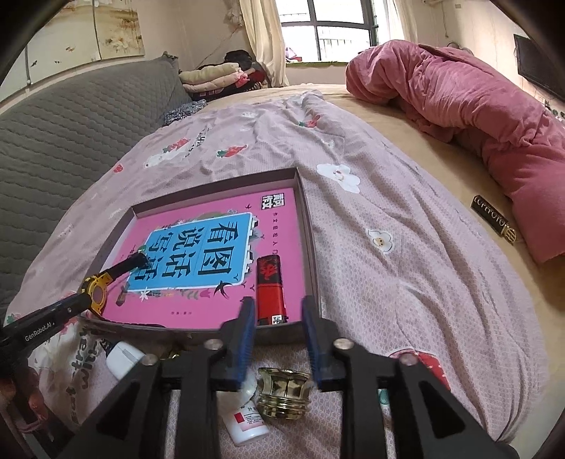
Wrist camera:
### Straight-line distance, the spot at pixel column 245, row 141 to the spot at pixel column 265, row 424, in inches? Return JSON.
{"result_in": 21.5}

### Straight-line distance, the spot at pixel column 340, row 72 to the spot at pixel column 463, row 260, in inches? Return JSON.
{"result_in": 116.1}

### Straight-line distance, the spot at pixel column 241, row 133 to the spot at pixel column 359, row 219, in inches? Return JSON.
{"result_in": 17.9}

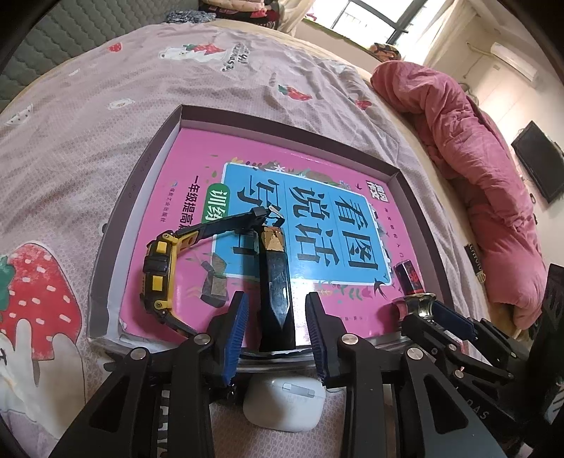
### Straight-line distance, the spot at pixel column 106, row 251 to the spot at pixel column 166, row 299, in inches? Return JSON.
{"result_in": 2.0}

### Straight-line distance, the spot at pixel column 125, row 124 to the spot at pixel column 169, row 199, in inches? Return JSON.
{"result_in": 5.1}

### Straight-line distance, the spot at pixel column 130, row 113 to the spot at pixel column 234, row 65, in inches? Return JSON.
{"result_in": 10.9}

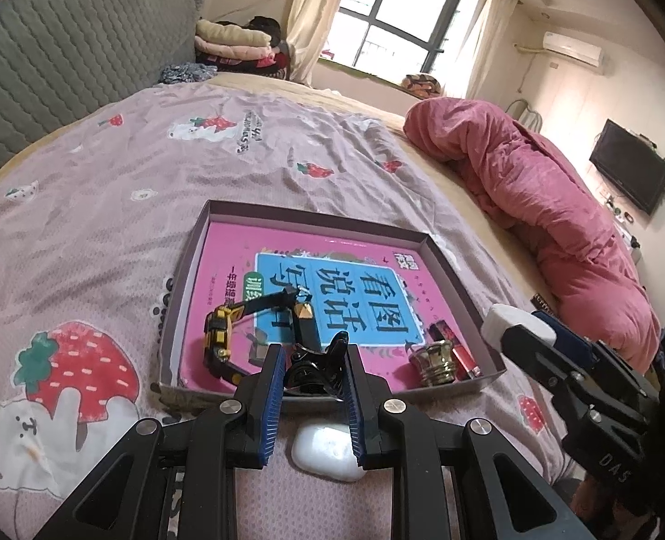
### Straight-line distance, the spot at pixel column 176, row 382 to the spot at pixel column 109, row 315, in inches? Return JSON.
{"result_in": 3.6}

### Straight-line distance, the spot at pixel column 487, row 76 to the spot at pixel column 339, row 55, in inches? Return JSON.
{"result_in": 68.6}

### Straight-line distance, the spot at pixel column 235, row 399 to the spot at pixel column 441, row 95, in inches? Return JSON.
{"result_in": 133.4}

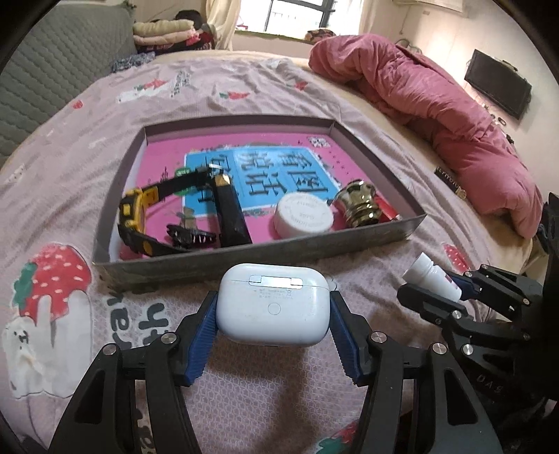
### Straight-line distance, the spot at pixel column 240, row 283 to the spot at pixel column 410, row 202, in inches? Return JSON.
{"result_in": 8.3}

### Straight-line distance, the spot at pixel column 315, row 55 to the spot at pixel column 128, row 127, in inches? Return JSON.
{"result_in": 38.7}

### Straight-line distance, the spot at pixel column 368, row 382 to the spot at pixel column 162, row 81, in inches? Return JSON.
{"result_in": 28.4}

